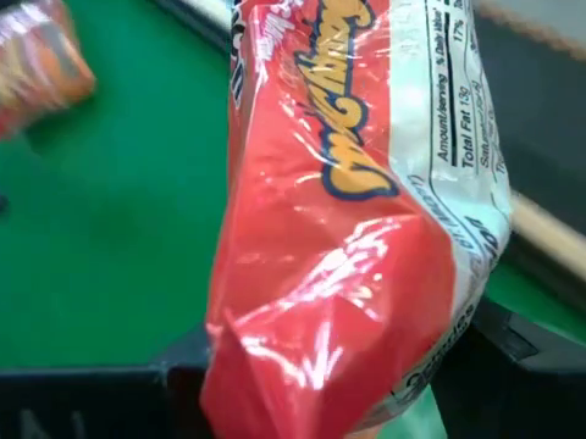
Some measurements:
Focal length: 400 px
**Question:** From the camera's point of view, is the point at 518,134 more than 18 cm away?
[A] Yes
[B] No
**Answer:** A

